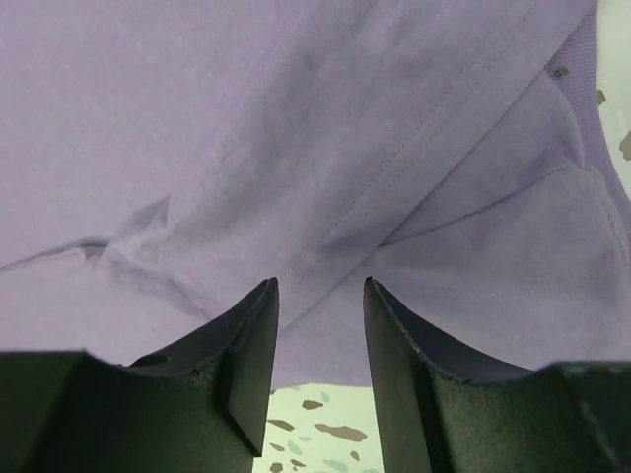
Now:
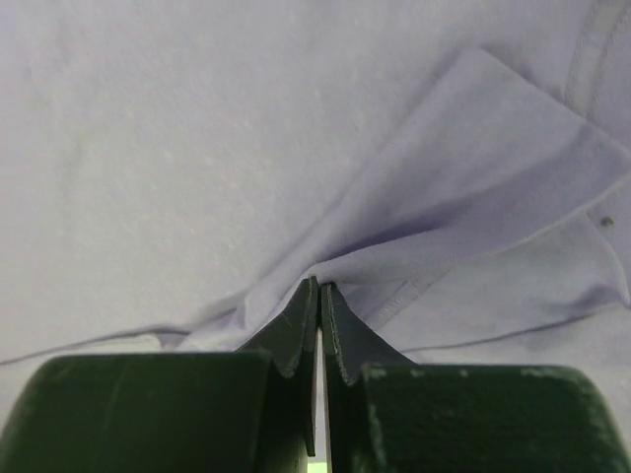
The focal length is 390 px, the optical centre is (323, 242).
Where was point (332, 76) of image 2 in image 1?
out of view
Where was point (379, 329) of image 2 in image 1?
[317, 226]
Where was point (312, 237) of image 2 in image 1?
[238, 116]
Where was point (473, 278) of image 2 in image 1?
[416, 154]
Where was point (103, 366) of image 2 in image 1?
on the gripper
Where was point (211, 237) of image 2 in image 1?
[133, 127]
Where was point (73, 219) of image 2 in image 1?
out of view
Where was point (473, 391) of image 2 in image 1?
on the gripper
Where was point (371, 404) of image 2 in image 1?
on the gripper
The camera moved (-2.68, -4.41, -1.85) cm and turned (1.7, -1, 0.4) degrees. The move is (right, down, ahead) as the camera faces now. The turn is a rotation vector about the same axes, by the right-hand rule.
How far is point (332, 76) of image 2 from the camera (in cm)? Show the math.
Match in image 1: out of view, so can't triangulate
Depth ~ 14.8 cm
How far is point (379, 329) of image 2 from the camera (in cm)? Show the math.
Match in image 1: (317, 226)
Lens distortion: small
Without the rotation = (317, 226) rotated by (-1.7, 1, -0.4) degrees = (324, 238)
Parallax in y = 238 - 329 = -91 px
Pixels from centre = 238 - 242 = -4 px
Depth = (focal length * move down - pixels from centre * move ahead) / parallax = (390 * (-4.41) - (-4) * (-1.85)) / (-91) = (-1719.9 - 7.4) / (-91) = -1727.3 / (-91) = 19.0 cm
